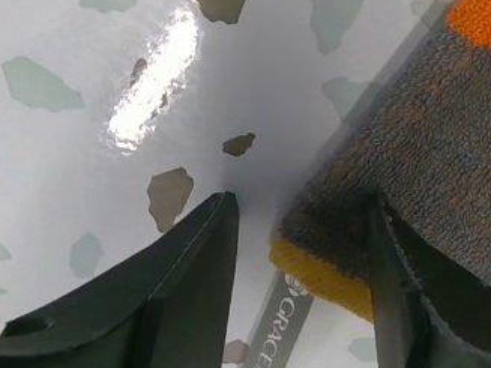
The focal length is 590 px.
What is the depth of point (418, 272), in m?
0.09
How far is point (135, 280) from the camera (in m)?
0.09
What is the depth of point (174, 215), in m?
0.15
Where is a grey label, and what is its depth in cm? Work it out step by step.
Position in the image: (287, 308)
Edges: (253, 340), (290, 355)
Span in pixels = √((290 − 253)² + (355 − 340)²) = 40 px
Actual span ≈ 1.2 cm
Distance from the camera = focal length × actual span / span in pixels = 590 × 1.2 / 40 = 17.7 cm
